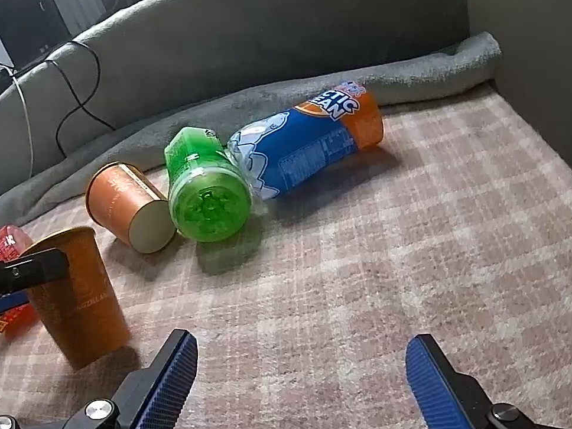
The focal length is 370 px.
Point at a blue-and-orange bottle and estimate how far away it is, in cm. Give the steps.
Location: (313, 143)
Endpoints: (292, 107), (323, 170)
Size in the image = sqrt((323 - 292)^2 + (170 - 107)^2) = 70 px
True size: about 5.7 cm
Distance = focal length * true size / size in the image = 370 * 5.7 / 70 = 30.1 cm
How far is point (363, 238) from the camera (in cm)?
25.3
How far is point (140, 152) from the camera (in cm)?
40.6
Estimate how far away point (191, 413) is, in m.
0.194
